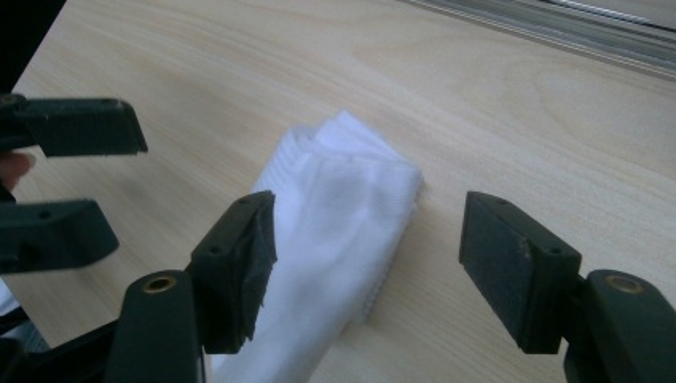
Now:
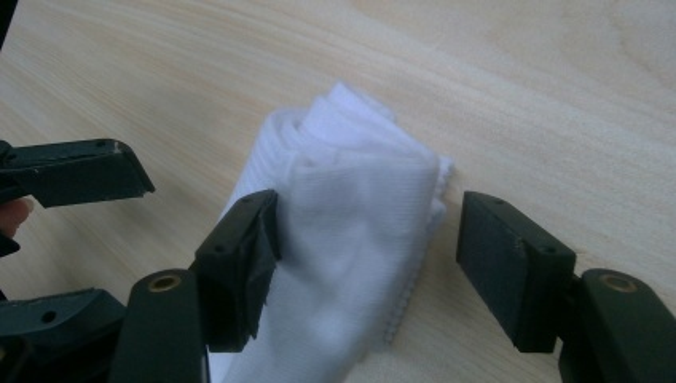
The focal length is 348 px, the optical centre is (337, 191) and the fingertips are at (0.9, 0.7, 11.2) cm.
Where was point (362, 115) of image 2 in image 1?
[362, 134]
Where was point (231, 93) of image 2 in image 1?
[249, 113]
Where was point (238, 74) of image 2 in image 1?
[256, 99]
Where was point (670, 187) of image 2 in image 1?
[570, 200]
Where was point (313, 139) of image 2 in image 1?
[324, 148]
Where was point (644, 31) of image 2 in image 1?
[556, 94]
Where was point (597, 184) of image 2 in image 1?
[523, 197]
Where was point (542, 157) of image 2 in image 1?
[487, 176]
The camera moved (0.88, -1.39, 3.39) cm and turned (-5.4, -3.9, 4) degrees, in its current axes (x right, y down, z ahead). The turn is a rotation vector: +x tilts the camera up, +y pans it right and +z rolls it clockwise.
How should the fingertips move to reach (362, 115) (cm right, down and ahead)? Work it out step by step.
Match in image 1: (362, 134)
Lens distortion: small
Corrected for the turn = (362, 134) rotated by (5.4, 3.9, -4) degrees = (381, 97)
Disparity in x = 381 - 362 = 19 px
Pixels from centre = 381 - 337 = 44 px
Depth = (focal length · move right - pixels from centre · move ahead) / disparity = (348 · 0.88 - 44 · 3.39) / 19 = (306.24 - 149.16) / 19 = 157.08 / 19 = 8.3 cm
Right of the camera = (x - centre x) · depth / focal length = (362 - 337) · 8.3 / 348 = 0.6 cm
Down from the camera = (y - centre y) · depth / focal length = (115 - 191) · 8.3 / 348 = -1.8 cm
From the fingertips = (right, down, depth) - fingertips = (0.6, -1.8, 8.3) - (0.9, 0.7, 11.2) = (-0.3, -2.5, -2.9) cm
Is that point where the fingertips would close? no
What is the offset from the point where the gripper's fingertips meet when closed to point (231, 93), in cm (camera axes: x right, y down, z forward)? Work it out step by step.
Match in image 1: (249, 113)
Lens distortion: small
Corrected for the turn = (249, 113) rotated by (5.4, 3.9, -4) degrees = (266, 85)
Disparity in x = 266 - 231 = 35 px
Pixels from centre = 266 - 337 = -71 px
Depth = (focal length · move right - pixels from centre · move ahead) / disparity = (348 · 0.88 - (-71) · 3.39) / 35 = (306.24 - (-240.69)) / 35 = 546.93 / 35 = 15.6 cm
Right of the camera = (x - centre x) · depth / focal length = (231 - 337) · 15.6 / 348 = -4.8 cm
Down from the camera = (y - centre y) · depth / focal length = (93 - 191) · 15.6 / 348 = -4.4 cm
From the fingertips = (right, down, depth) - fingertips = (-4.8, -4.4, 15.6) - (0.9, 0.7, 11.2) = (-5.7, -5.1, 4.4) cm
Is that point where the fingertips would close? no
